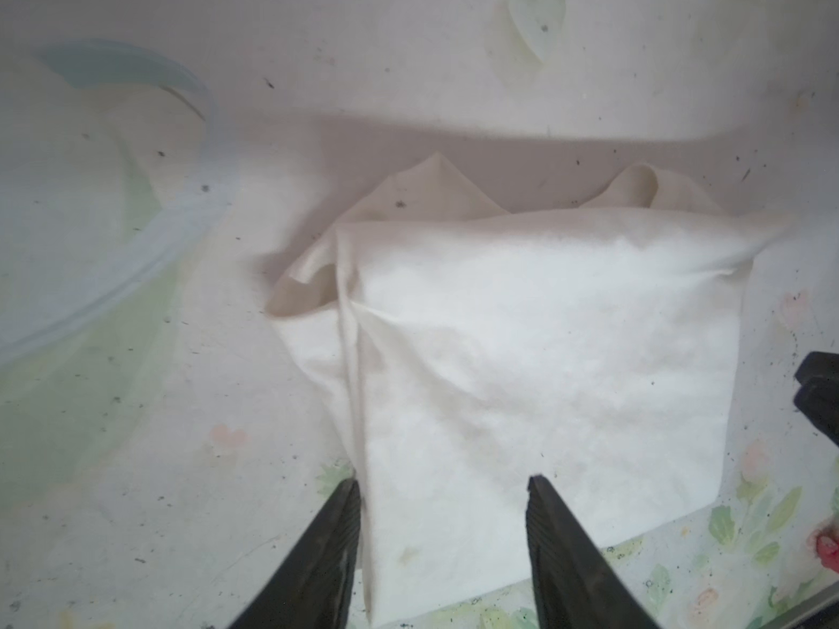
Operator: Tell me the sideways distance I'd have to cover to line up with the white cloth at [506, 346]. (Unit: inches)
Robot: Right 1.3 inches.
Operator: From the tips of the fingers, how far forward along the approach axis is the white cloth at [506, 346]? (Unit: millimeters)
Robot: 91 millimeters.
